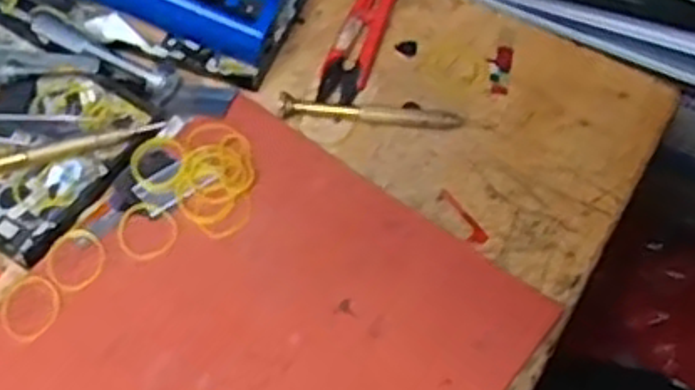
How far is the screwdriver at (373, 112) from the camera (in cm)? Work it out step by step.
Edge pixels: (277, 106), (468, 122)
Real span across the view ~ 9.8 cm
Span in pixels = sqrt((468 - 277)**2 + (122 - 106)**2) = 192 px
Focal length ~ 980 px
Depth = focal length * real span / span in pixels = 980 * 9.8 / 192 = 50.0 cm
